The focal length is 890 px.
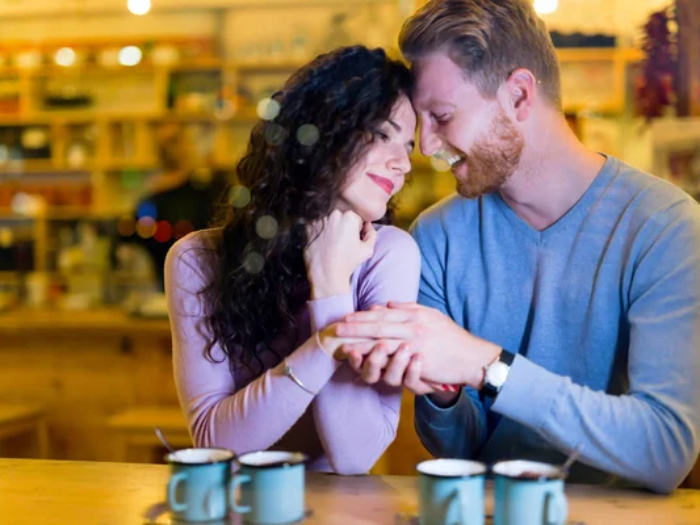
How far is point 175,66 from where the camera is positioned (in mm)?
5926

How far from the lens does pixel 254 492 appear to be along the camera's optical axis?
110cm

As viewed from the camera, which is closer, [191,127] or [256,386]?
[256,386]

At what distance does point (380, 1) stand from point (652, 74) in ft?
11.9

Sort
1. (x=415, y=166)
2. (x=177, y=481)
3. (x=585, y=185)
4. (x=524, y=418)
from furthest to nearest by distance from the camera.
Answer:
(x=415, y=166) → (x=585, y=185) → (x=524, y=418) → (x=177, y=481)

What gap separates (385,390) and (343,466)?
0.15 m

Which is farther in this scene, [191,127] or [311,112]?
[191,127]

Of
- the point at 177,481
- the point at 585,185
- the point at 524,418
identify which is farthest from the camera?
the point at 585,185

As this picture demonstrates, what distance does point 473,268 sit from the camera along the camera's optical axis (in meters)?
1.72

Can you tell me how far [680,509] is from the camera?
123 cm

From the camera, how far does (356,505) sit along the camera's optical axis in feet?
3.99

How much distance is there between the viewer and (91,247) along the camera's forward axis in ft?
20.1

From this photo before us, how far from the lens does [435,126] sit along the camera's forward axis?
65.4 inches

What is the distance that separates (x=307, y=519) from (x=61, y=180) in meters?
5.69

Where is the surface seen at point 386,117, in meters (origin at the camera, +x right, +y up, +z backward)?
(0.06, 0.25, -1.56)

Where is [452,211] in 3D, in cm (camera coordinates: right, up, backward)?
(20, 10, -179)

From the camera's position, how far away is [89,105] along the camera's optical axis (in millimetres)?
6216

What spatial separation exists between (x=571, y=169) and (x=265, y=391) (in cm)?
73

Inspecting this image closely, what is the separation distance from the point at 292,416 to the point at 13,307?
369 cm

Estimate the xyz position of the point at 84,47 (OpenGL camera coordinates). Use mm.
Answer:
(-1857, 1503, -6219)

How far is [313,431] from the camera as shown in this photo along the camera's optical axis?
1.61m

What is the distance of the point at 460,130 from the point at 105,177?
4.89 meters

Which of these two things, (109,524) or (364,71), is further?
(364,71)
